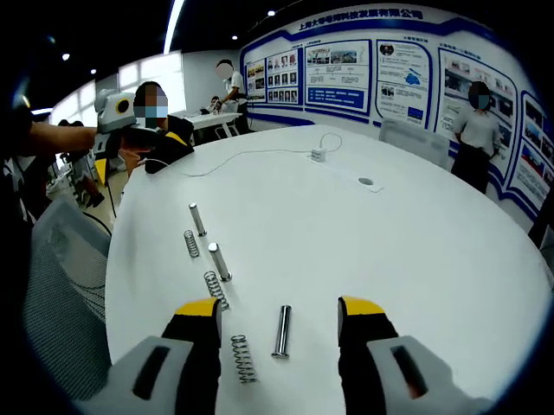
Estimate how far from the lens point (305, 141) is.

29 in

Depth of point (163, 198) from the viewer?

15 in

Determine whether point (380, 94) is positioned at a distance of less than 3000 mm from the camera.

yep

